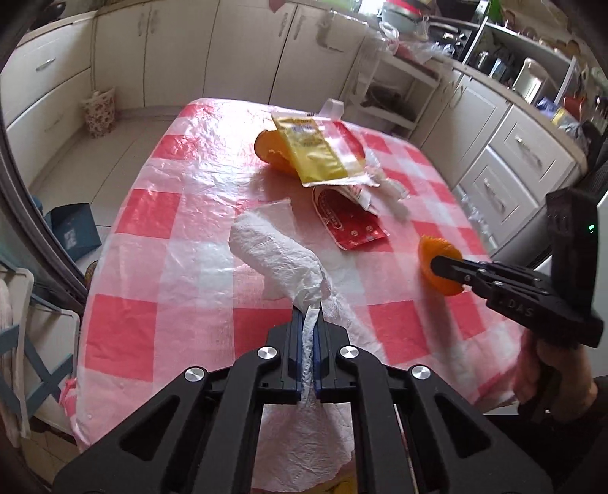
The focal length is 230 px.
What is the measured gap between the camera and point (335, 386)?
64mm

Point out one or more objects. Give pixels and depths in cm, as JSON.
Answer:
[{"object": "tablecloth", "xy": [160, 213], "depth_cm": 17.9}, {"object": "napkin", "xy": [274, 251], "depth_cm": 12.4}]

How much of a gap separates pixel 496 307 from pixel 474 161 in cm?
88.6

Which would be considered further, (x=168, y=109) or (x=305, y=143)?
(x=168, y=109)

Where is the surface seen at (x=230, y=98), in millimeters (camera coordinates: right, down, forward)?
(-380, -791, 1026)

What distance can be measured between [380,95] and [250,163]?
3.569 feet

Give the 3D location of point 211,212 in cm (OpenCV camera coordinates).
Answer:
(-8.1, -3.0, 19.6)

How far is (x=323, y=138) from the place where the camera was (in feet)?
0.798

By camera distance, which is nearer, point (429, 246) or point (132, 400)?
point (132, 400)

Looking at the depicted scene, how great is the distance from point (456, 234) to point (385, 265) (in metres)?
0.178

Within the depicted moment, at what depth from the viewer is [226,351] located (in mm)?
133

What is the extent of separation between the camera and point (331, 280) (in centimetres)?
19.1

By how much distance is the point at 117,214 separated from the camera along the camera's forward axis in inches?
6.39

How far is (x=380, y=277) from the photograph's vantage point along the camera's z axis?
20.8 cm

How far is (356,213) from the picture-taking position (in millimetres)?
250

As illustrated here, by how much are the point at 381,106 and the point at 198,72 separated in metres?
0.939

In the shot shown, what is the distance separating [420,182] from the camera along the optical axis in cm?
36.1

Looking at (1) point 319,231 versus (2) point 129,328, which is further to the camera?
(1) point 319,231
